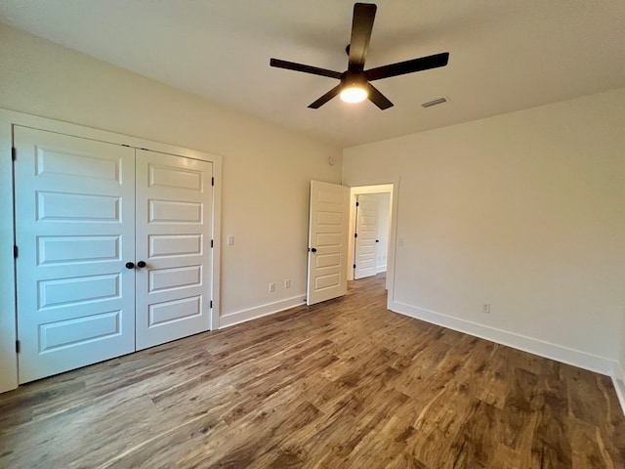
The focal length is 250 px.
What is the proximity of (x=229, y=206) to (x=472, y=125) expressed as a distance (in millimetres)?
3340

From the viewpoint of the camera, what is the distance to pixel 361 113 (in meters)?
3.11

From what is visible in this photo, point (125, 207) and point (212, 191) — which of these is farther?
point (212, 191)

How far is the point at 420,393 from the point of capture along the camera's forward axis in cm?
210

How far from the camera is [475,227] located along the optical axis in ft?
10.6

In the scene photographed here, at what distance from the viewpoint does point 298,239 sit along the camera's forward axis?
161 inches

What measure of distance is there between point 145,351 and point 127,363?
228 millimetres

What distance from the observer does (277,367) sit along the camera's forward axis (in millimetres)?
2395

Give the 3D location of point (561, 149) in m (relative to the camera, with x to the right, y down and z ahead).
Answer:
(2.67, -0.91, 2.66)

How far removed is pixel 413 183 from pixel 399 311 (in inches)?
79.5

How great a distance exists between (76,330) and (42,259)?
0.70 metres

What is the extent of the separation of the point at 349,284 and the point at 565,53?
184 inches

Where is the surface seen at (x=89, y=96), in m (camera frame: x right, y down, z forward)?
(-2.00, -1.24, 2.22)

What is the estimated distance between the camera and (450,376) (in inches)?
92.5

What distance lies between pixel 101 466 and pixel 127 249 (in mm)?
1703

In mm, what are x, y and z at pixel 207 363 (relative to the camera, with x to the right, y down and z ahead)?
(-1034, 1274, 2434)

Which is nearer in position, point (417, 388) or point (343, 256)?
point (417, 388)

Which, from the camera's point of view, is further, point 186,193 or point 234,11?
point 186,193

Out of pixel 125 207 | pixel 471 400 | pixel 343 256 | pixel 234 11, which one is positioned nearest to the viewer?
pixel 234 11

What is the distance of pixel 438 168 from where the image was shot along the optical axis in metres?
3.52

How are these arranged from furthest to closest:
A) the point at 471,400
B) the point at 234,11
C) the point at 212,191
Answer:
the point at 212,191
the point at 471,400
the point at 234,11

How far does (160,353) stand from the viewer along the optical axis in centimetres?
259

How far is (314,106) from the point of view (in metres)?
2.21
